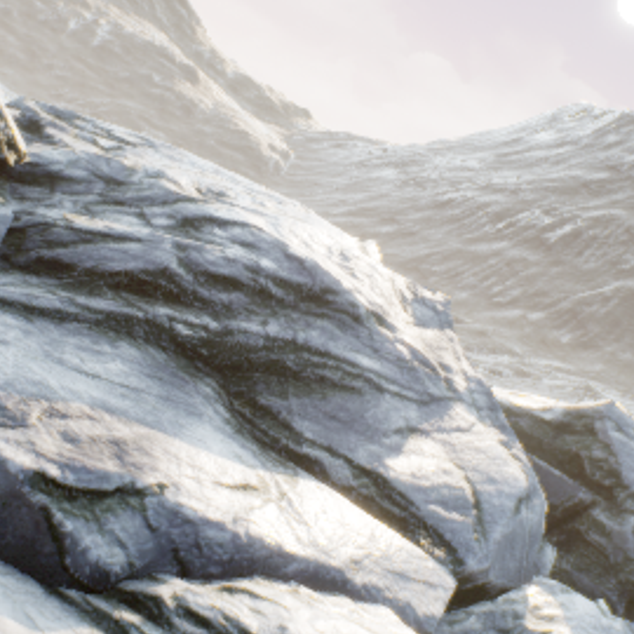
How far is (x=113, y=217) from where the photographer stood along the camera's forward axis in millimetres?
16306

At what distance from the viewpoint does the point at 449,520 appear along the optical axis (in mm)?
14628

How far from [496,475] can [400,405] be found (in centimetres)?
251

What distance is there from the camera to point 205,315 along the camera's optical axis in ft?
50.1

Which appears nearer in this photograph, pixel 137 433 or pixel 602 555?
pixel 137 433

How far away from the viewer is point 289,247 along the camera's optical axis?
18.0 metres

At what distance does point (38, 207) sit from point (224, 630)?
32.9ft

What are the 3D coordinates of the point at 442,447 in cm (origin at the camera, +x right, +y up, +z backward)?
(269, -271, -1665)

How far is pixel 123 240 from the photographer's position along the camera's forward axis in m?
15.4

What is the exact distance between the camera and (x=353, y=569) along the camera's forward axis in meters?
11.6

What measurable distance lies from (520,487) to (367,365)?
13.6 ft

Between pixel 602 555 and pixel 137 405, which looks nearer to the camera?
pixel 137 405

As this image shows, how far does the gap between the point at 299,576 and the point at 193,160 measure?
47.3 feet

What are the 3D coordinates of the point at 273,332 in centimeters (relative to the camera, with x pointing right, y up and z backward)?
(-92, -24, -1580)

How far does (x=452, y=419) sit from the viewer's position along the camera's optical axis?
58.2 ft

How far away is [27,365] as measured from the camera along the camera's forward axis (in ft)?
38.3

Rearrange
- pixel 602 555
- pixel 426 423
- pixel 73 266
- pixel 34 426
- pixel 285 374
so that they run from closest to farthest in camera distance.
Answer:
pixel 34 426 → pixel 73 266 → pixel 285 374 → pixel 426 423 → pixel 602 555

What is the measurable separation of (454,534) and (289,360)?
4.62 meters

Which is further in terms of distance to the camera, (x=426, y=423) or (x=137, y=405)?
(x=426, y=423)

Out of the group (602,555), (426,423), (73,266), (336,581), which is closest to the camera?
(336,581)

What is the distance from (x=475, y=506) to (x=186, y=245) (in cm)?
788

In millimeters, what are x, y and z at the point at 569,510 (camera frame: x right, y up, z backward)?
(6912, -5182, -21484)

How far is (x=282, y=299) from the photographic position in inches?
665
